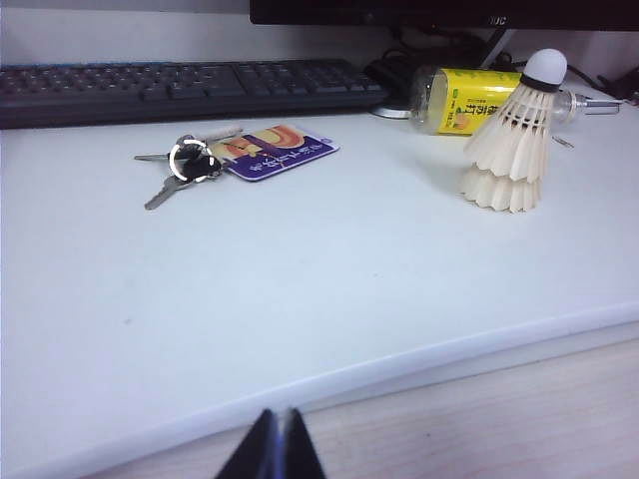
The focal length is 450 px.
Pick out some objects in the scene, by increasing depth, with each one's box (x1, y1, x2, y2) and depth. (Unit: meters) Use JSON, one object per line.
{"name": "white shuttlecock", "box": [462, 49, 567, 212], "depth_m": 0.332}
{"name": "metal key", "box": [145, 175, 194, 211], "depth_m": 0.342}
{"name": "purple card", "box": [214, 125, 338, 182], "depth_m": 0.392}
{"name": "black keyboard", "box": [0, 60, 387, 129], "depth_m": 0.410}
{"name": "plastic bottle", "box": [410, 67, 621, 135], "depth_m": 0.448}
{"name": "black cable", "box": [389, 27, 485, 55], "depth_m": 0.610}
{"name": "black cable", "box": [490, 52, 604, 91], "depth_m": 0.626}

